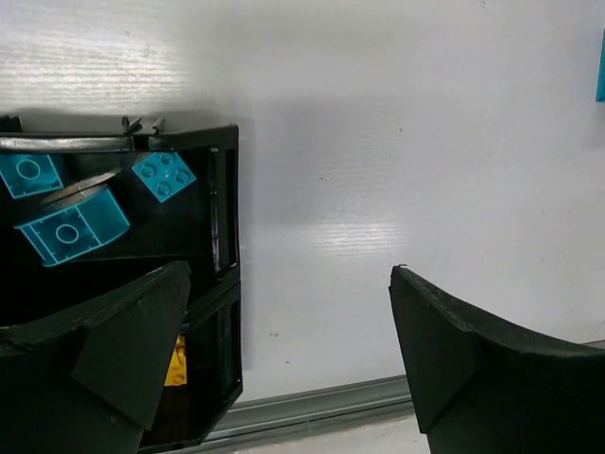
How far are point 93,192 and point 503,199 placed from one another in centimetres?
36.2

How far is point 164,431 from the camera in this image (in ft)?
0.956

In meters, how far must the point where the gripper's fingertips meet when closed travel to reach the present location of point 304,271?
0.197

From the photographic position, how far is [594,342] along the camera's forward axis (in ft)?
1.663

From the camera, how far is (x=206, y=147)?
23.3 cm

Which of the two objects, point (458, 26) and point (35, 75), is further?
point (458, 26)

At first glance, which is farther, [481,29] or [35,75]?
[481,29]

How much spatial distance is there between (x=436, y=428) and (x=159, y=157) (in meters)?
0.228

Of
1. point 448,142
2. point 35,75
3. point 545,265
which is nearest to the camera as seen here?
point 35,75

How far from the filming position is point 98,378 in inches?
3.35

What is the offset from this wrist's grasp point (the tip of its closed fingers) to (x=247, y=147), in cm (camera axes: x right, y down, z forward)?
(-3.7, -8.1, 13.8)

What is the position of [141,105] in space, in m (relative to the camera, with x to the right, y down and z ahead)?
(-0.113, -0.087, 0.258)

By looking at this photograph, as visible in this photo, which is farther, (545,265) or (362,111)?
(545,265)

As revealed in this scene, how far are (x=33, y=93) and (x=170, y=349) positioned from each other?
214 millimetres

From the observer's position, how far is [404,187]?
1.101 ft

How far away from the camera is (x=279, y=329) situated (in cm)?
36.3

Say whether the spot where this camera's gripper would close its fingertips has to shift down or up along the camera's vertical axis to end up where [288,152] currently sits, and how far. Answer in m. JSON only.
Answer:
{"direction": "up", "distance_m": 0.079}

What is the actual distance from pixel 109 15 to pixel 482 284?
41.5 cm

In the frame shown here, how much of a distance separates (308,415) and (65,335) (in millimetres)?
404

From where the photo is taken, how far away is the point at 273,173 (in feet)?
0.986

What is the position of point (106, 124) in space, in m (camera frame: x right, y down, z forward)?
(-0.137, -0.074, 0.257)

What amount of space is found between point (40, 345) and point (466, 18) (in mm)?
342

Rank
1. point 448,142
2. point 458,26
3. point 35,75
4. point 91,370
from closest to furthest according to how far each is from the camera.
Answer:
1. point 91,370
2. point 35,75
3. point 458,26
4. point 448,142

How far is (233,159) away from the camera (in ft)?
0.844

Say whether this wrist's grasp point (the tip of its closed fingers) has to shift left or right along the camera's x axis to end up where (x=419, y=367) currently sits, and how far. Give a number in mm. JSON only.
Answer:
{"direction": "right", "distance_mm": 41}

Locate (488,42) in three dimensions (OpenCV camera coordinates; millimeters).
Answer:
(153, -155, 302)

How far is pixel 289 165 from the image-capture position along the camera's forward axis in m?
0.302
